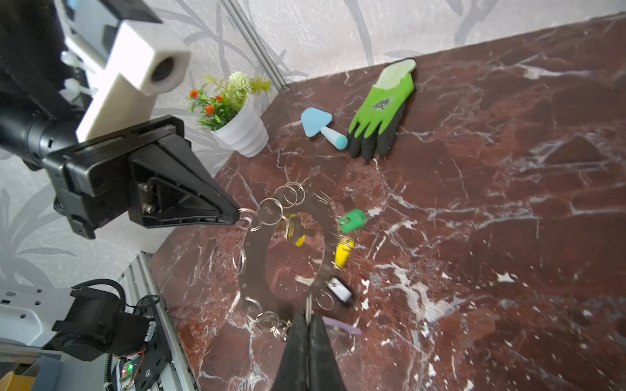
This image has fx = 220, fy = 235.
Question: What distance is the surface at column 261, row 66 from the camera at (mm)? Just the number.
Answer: 814

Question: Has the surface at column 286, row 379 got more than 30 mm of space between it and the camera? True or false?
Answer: true

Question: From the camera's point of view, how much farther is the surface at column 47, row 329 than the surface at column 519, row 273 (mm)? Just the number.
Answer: 104

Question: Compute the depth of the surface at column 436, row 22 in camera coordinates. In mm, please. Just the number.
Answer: 447

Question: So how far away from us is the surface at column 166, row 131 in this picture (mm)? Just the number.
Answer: 182

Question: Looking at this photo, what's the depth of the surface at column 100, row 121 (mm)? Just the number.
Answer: 143

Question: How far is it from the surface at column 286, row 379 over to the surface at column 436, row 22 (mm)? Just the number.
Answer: 606

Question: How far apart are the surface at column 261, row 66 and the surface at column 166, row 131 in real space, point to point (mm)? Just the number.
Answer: 751

